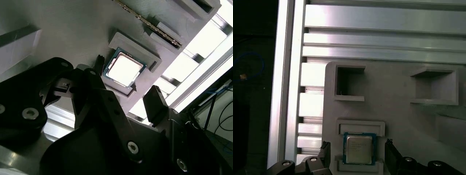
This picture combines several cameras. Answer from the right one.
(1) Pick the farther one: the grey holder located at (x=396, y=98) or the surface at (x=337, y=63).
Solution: The grey holder located at (x=396, y=98)
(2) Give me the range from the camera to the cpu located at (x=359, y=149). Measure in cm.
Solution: 16.4 cm
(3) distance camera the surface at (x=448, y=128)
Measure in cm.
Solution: 15.4 cm
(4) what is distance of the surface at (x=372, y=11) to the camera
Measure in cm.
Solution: 19.2 cm
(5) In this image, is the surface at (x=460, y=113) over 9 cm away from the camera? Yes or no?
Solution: Yes
